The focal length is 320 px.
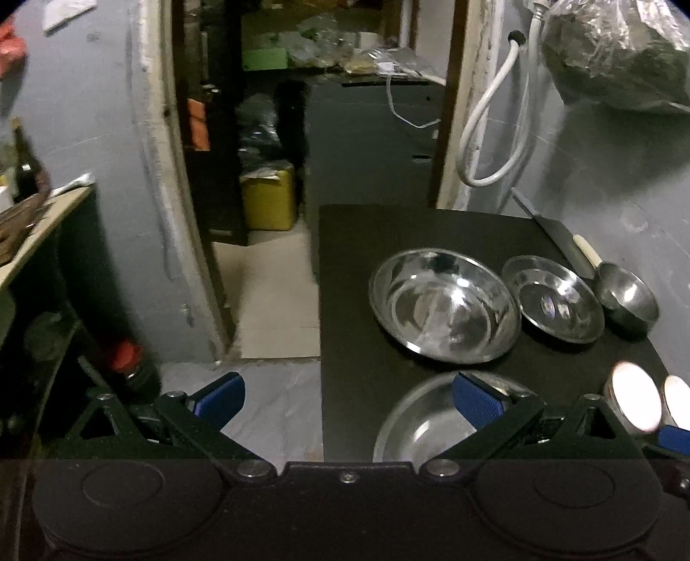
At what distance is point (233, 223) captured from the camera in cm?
162.0

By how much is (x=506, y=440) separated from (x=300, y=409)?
1059mm

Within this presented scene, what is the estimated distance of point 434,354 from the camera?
30.0 cm

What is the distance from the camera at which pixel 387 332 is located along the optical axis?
1.094 feet

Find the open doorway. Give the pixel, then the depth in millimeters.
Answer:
(276, 130), 1512 millimeters

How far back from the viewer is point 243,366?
1156 millimetres

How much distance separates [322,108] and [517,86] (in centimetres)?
63.6

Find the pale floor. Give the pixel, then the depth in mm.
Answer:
(276,298), 1424 mm

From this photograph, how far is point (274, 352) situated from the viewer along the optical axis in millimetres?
1211

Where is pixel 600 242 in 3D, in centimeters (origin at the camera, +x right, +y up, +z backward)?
(46.5, 10.0, -45.4)

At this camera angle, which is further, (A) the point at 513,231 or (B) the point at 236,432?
(B) the point at 236,432

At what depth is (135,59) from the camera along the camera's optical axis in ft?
1.442

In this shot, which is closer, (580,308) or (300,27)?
(580,308)

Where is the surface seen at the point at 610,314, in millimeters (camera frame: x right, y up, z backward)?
(368, -26, -340)

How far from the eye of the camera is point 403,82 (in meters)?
0.932

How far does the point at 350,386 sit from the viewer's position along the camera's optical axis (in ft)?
0.931

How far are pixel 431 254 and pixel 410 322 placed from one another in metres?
0.100

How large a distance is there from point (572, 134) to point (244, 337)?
4.197ft

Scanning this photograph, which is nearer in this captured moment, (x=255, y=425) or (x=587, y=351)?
(x=587, y=351)
